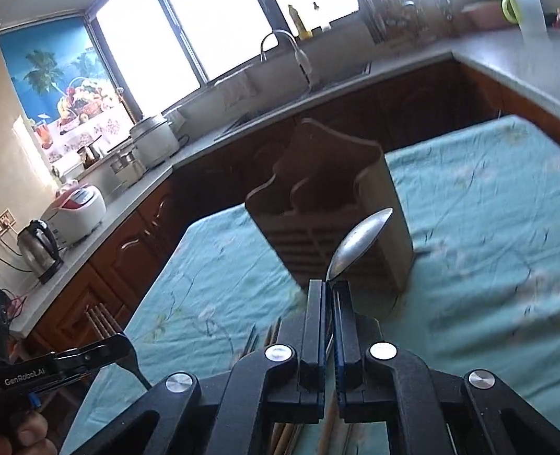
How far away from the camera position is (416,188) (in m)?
0.452

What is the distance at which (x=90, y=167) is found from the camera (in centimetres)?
169.9

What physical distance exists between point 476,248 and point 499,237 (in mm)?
30

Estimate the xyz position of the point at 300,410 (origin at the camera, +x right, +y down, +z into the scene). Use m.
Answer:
(0.004, 0.045, 0.071)

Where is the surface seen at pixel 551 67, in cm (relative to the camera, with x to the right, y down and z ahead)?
(57.2, -34.0, 43.7)

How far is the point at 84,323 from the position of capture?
0.996 m

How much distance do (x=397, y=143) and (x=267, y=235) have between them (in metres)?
1.059

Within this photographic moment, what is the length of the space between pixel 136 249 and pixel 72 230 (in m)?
0.314

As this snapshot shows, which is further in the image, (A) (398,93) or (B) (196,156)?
(B) (196,156)

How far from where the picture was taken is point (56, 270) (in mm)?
1053

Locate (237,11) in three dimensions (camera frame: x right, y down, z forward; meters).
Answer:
(-0.321, -1.369, 1.719)

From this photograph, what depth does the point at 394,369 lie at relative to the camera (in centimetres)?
7.1

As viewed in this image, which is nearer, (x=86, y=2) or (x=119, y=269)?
(x=119, y=269)

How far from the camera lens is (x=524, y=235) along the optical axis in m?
0.270

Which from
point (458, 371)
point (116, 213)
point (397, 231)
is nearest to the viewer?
point (458, 371)

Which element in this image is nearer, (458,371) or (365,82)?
(458,371)

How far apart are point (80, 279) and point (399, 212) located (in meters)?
1.150

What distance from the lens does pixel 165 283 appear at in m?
0.608

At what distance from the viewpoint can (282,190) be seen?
0.371m

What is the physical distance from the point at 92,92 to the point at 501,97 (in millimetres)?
2448

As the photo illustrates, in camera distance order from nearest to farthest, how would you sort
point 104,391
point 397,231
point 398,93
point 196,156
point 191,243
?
point 397,231 < point 104,391 < point 191,243 < point 398,93 < point 196,156

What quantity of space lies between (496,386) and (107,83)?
2725 mm

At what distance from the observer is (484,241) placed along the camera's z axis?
300 mm
